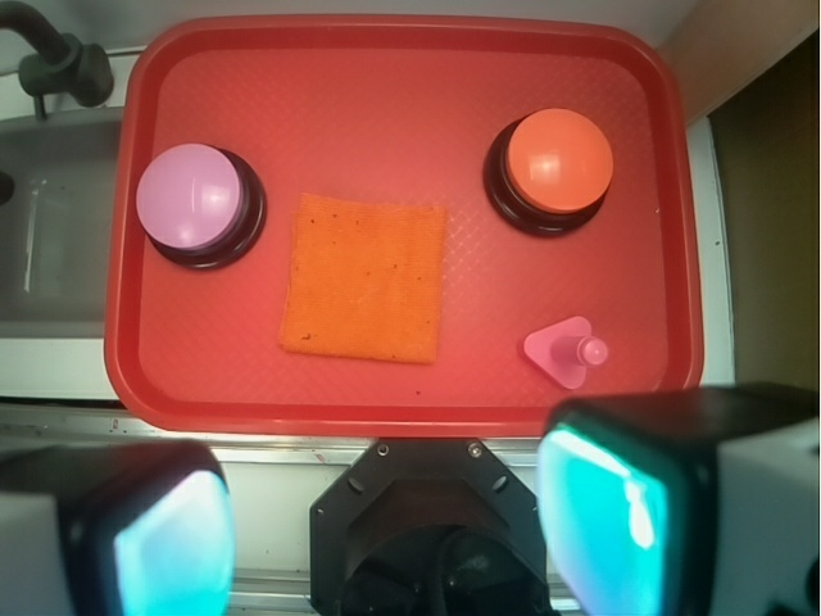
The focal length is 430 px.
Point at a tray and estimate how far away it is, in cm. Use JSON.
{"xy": [368, 109], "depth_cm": 30.6}
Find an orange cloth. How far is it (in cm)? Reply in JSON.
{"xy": [366, 262], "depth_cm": 28.5}
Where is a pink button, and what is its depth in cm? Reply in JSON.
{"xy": [189, 193], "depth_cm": 26.6}
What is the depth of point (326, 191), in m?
0.30
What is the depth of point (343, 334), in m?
0.28
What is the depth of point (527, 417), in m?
0.28
